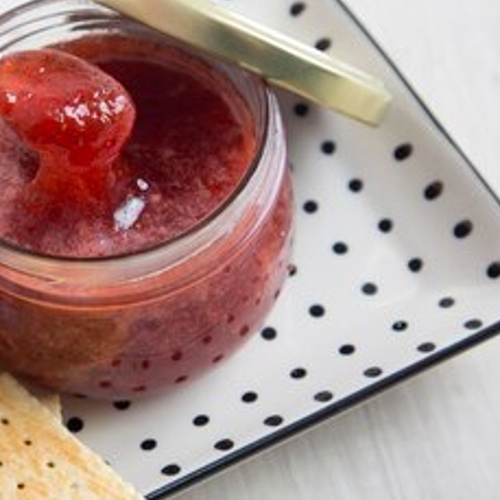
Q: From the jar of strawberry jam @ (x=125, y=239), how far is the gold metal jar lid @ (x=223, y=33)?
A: 50mm.
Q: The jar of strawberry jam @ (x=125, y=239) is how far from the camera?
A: 471mm.
